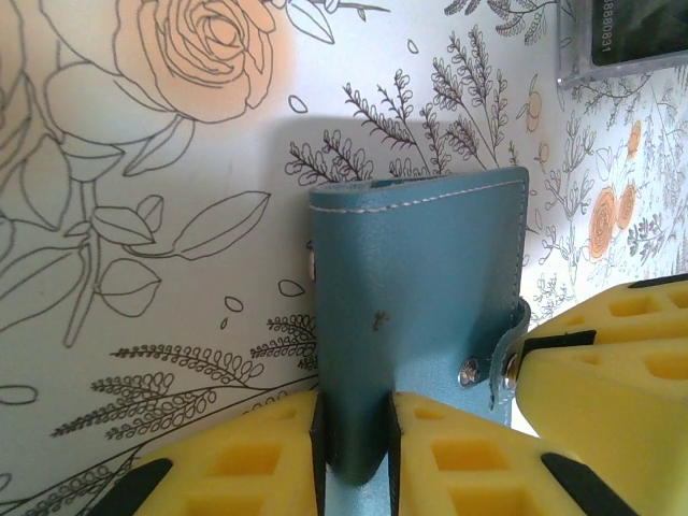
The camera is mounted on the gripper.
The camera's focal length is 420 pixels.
Q1. what is distance of the card holder at (419, 280) to the camera
A. 9 centimetres B. 2 centimetres C. 19 centimetres D. 4 centimetres
A1. A

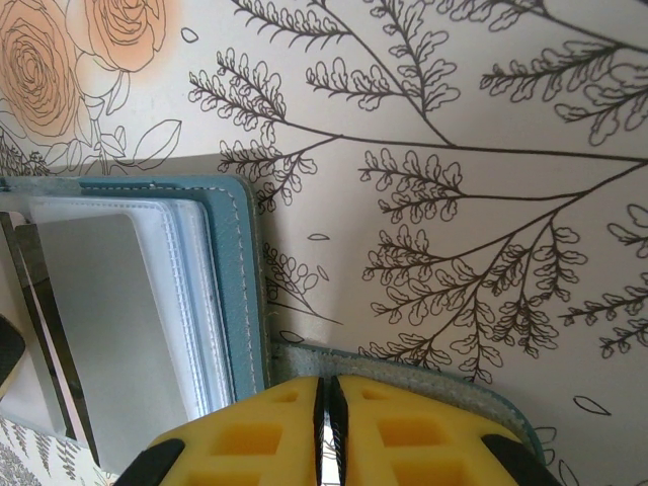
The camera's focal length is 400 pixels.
Q2. what is distance of the teal card holder at (238, 284) to the camera
A. 9 centimetres B. 17 centimetres
A2. A

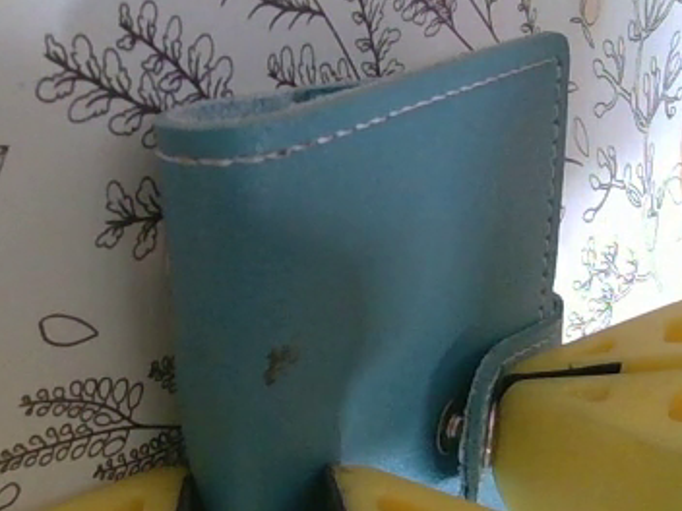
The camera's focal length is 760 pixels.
Q3. what is distance of the point at (591, 469) to the camera
A. 9 centimetres B. 19 centimetres
A3. A

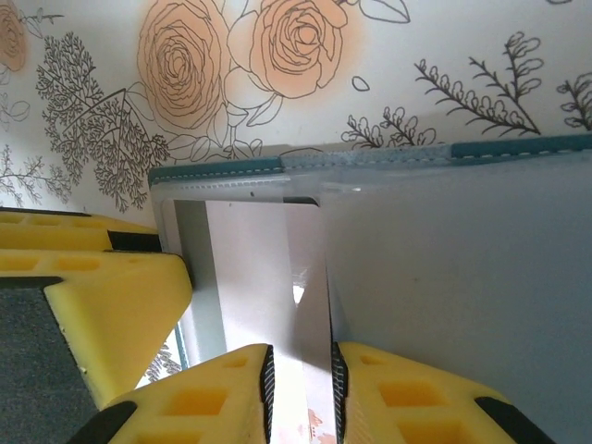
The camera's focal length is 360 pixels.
Q4. what is distance of the card at (245, 277) to the camera
A. 17 centimetres B. 10 centimetres C. 6 centimetres
A4. B

